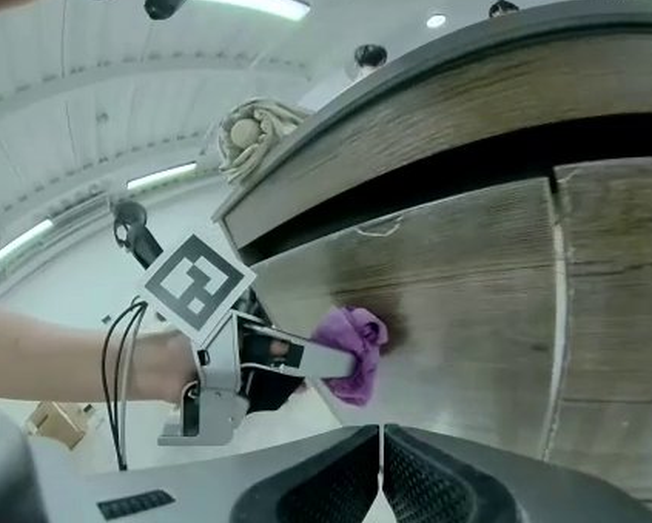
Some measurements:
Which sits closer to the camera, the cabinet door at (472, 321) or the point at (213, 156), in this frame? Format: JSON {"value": "cabinet door at (472, 321)"}
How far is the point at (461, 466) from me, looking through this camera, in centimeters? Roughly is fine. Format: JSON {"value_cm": 5}
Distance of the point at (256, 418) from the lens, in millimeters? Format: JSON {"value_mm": 1002}
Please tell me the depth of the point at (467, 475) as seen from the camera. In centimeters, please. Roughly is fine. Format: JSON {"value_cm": 4}
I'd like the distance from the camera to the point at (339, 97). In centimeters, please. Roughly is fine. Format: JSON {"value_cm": 16}
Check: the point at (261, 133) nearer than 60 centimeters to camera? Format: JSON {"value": true}
